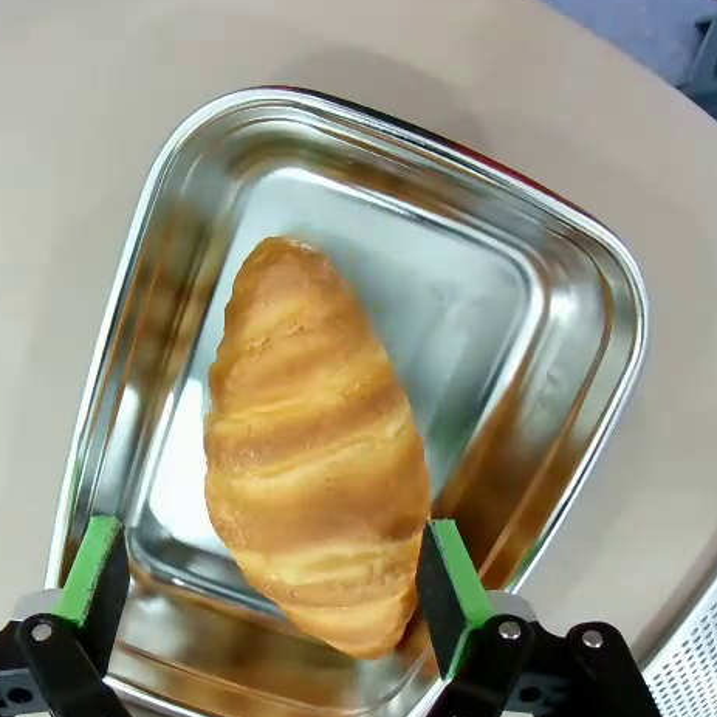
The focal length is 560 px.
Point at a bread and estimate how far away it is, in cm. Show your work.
Pixel: (313, 463)
Endpoints: (205, 451), (422, 445)
Span in the image = sqrt((422 - 205)**2 + (451 - 445)**2) = 217 px
True span ~ 6.2 cm
Distance from the camera = focal length * true span / span in the image = 560 * 6.2 / 217 = 16.0 cm
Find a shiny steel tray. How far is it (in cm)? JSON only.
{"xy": [553, 301], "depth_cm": 16.2}
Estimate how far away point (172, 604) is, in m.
0.203
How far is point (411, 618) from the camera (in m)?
0.190
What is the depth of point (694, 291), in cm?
16.4
